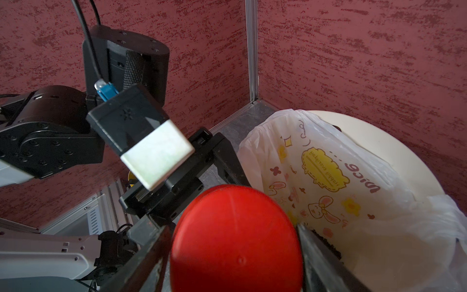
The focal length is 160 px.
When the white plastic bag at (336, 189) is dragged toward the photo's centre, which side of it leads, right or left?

Left.

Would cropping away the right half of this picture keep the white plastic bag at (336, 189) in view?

No.

